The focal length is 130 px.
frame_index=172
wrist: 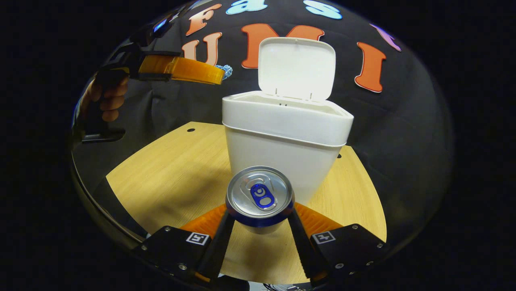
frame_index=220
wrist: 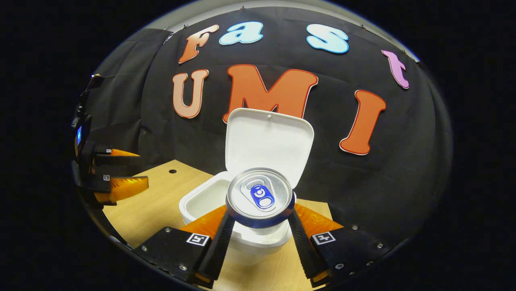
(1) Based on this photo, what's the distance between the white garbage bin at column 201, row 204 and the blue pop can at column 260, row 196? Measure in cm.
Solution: about 20.2 cm
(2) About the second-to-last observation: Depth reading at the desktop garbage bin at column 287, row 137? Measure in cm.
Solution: about 18.6 cm
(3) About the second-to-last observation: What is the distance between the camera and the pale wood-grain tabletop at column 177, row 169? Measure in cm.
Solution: about 42.6 cm
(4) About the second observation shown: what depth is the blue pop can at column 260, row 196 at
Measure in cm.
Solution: about 11.1 cm
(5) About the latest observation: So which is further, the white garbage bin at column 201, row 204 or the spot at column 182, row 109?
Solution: the spot at column 182, row 109
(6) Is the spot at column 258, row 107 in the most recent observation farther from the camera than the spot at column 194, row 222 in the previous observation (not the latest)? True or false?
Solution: true
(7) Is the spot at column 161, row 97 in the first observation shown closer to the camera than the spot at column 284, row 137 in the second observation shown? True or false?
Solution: false
